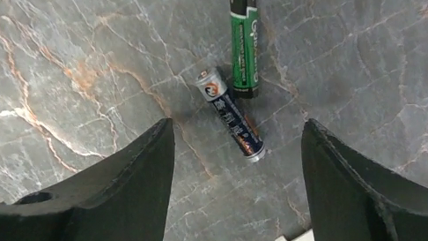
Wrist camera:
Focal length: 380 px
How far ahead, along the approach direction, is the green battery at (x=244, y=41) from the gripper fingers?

approximately 1.9 centimeters

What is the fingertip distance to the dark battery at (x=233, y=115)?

approximately 0.5 centimeters

